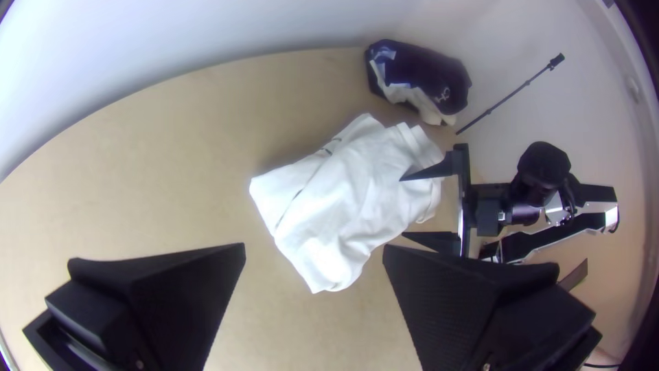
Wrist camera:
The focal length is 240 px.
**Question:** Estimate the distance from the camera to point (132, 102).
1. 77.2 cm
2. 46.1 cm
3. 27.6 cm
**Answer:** 3.

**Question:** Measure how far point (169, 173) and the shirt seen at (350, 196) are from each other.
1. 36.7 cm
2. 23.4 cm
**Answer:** 2.

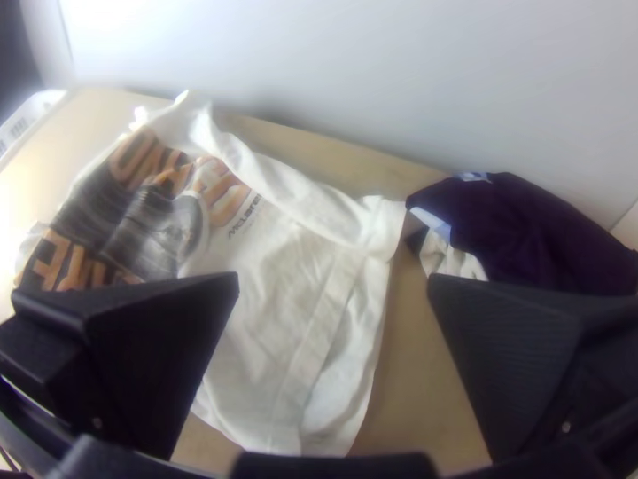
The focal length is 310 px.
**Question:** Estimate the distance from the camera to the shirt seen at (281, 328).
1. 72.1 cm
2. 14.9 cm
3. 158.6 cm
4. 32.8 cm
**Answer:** 4.

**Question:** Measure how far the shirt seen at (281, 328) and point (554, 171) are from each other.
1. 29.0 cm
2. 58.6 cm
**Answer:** 2.

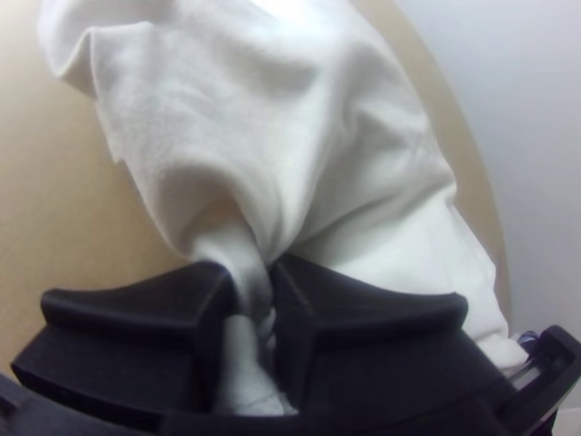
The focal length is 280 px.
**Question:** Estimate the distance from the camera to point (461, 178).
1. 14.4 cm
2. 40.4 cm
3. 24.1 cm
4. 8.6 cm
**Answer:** 3.

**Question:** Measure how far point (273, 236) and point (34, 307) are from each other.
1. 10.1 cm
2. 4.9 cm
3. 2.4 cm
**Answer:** 1.

